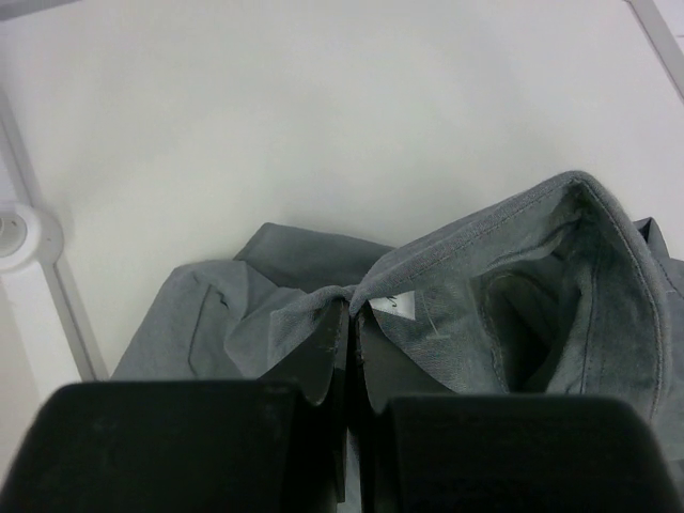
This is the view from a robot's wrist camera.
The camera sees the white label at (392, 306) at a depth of 14.6 cm.
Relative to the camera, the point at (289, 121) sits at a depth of 37.4 cm.
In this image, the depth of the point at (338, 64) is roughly 39.0 cm.
